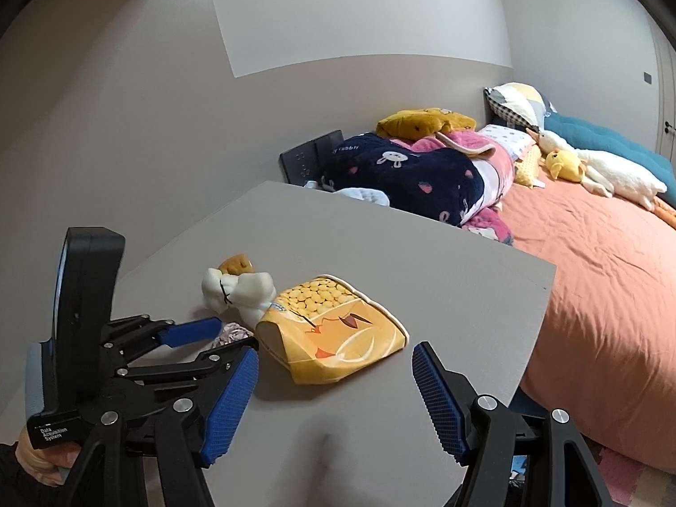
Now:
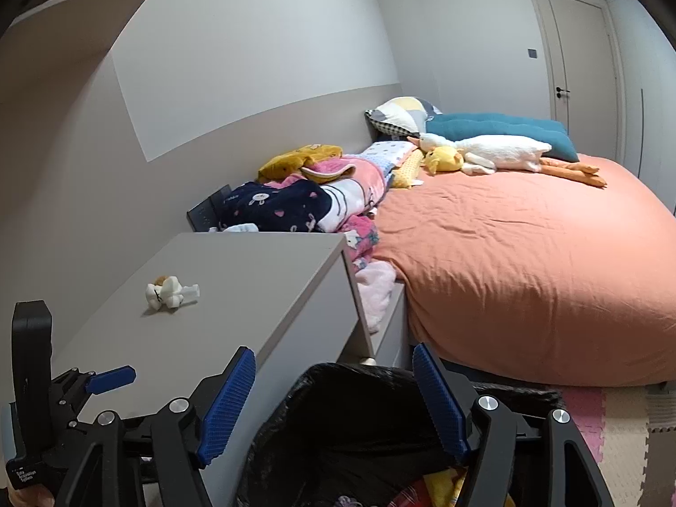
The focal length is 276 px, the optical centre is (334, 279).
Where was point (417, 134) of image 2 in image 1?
[537, 128]
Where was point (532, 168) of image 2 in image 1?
[646, 205]
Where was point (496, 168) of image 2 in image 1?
[614, 192]
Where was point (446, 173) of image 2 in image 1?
[567, 182]
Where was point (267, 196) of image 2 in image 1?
[405, 158]
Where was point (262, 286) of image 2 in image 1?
[445, 337]
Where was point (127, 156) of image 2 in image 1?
[205, 65]
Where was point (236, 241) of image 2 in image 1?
[365, 214]
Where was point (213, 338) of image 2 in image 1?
[348, 439]
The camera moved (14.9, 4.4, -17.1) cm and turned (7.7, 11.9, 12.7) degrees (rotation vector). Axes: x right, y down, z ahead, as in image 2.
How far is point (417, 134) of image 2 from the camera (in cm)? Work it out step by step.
Match in image 1: (537, 128)
Lens distortion: too large to triangulate
Estimated depth ≈ 150.1 cm
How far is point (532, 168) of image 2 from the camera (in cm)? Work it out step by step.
Match in image 1: (646, 205)
Lens distortion: too large to triangulate
Estimated depth ≈ 105.8 cm
